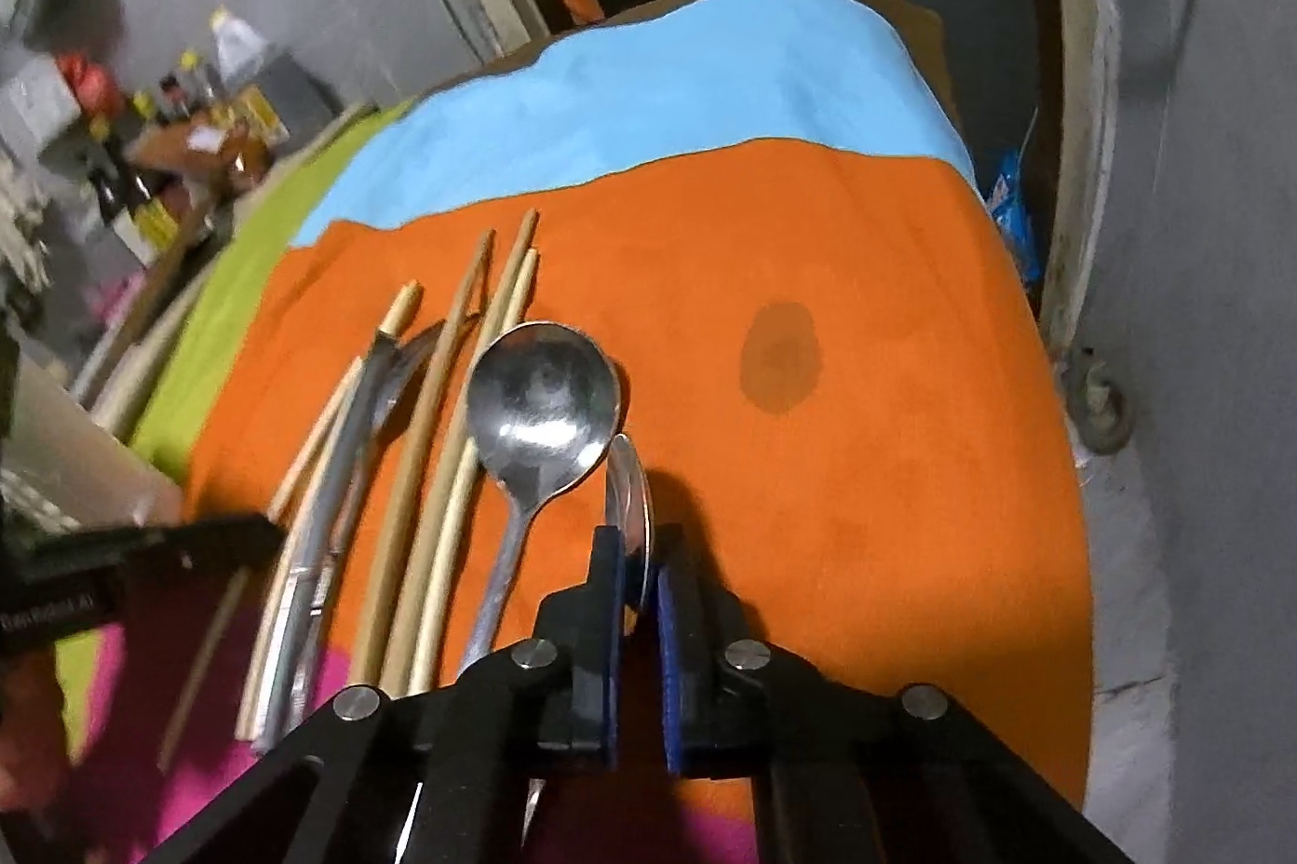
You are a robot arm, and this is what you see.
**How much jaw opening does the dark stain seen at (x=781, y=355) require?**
2.1 cm.

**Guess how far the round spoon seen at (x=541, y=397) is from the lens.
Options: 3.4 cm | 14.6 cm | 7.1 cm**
14.6 cm

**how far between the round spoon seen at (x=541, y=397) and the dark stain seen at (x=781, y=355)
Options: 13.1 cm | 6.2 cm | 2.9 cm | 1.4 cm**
6.2 cm

